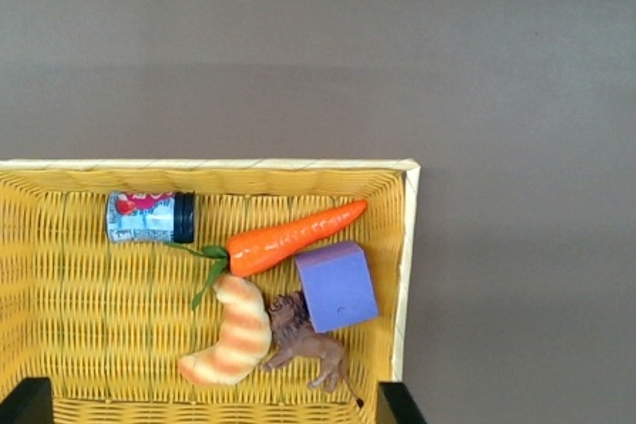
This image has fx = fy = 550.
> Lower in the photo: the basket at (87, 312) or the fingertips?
the fingertips
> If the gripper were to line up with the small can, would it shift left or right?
left
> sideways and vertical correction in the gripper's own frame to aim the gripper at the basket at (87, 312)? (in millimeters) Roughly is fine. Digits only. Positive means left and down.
(+156, +105)
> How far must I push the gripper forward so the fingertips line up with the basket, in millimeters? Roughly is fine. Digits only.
380
